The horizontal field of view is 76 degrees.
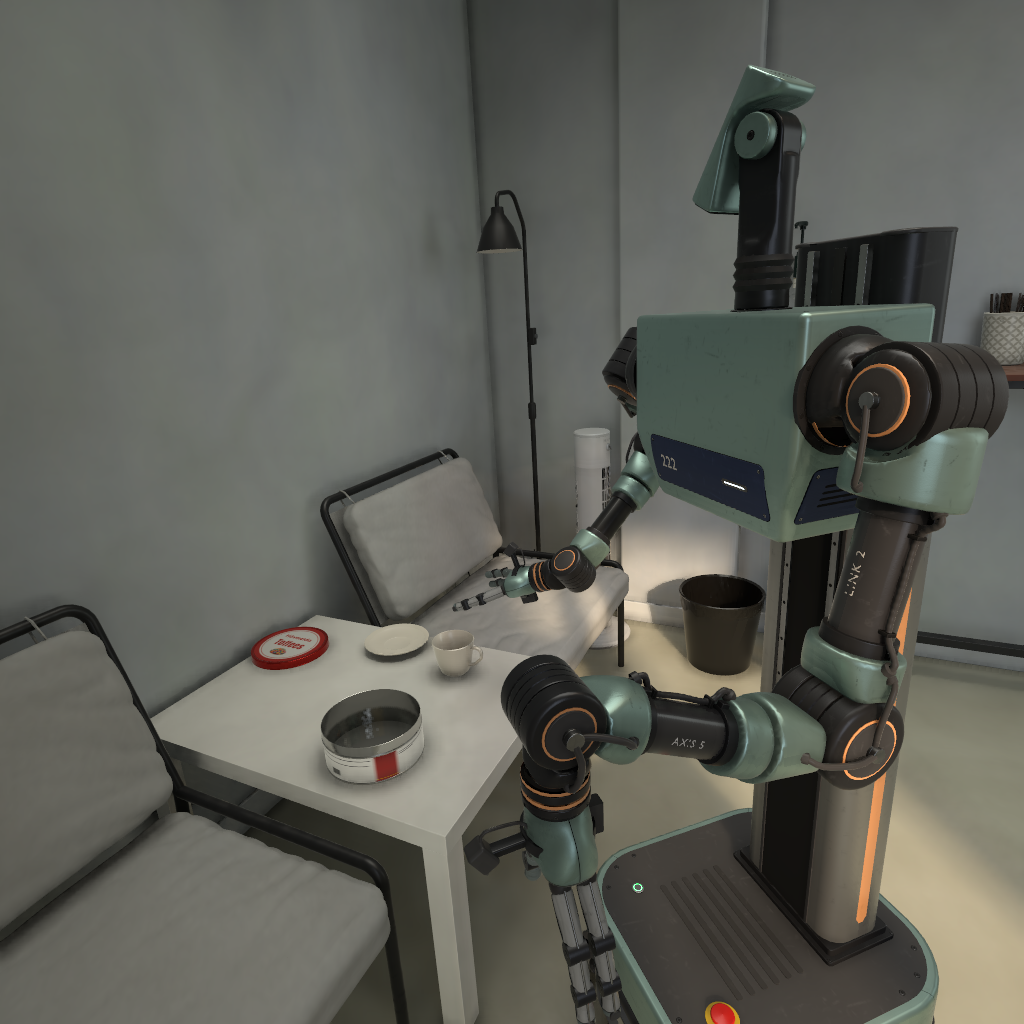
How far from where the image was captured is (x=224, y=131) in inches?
56.51

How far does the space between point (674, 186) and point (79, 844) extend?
7.418 feet

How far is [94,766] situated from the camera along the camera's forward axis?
1057 mm

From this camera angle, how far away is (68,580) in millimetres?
1213

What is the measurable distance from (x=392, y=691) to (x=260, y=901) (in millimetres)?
410

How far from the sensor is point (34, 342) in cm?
112.8

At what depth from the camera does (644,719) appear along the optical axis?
52.5 cm

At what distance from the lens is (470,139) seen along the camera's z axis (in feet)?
7.758

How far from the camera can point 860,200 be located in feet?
6.397

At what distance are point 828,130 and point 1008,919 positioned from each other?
81.09 inches

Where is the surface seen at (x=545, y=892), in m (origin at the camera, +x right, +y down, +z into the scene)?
(0.074, 0.840, 1.429)

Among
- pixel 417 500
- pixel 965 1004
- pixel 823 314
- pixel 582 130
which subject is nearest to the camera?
pixel 823 314

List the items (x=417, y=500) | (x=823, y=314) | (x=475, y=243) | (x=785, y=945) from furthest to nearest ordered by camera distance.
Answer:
(x=475, y=243), (x=417, y=500), (x=785, y=945), (x=823, y=314)

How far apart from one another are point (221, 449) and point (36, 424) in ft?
1.288

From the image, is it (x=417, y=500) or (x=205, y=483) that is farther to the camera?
(x=417, y=500)

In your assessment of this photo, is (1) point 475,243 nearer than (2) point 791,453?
No

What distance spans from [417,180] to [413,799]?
1.856m

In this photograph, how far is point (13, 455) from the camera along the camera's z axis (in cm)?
111.3

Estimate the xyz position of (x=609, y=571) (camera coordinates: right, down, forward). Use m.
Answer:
(0.318, 0.194, 2.110)

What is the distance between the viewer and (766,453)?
0.683 m

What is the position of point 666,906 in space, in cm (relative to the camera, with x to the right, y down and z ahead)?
(26.2, 67.0, 110.0)

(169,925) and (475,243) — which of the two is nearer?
(169,925)

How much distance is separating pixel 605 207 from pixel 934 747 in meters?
1.976
